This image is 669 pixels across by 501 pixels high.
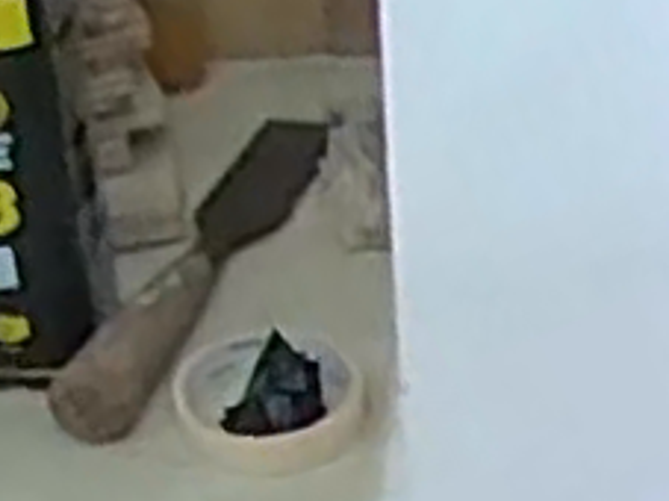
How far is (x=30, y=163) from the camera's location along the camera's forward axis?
90.7 cm

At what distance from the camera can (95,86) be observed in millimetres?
1078

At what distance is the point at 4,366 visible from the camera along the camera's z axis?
0.949 meters

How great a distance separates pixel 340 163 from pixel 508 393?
0.445 m

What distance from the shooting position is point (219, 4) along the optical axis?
48.30 inches

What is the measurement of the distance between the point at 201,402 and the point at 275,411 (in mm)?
55

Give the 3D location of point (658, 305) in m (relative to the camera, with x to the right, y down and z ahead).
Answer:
(0.115, 0.019, 0.689)

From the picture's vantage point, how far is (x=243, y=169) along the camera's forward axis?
3.690ft

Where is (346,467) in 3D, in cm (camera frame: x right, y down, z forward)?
(0.5, 10.0, 89.2)

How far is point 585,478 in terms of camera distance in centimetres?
70.5

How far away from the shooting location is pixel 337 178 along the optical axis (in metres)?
1.101

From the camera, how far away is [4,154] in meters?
0.895

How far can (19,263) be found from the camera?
918 mm

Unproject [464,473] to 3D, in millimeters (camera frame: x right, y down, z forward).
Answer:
(47, 80, 694)

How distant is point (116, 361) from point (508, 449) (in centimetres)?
29.4
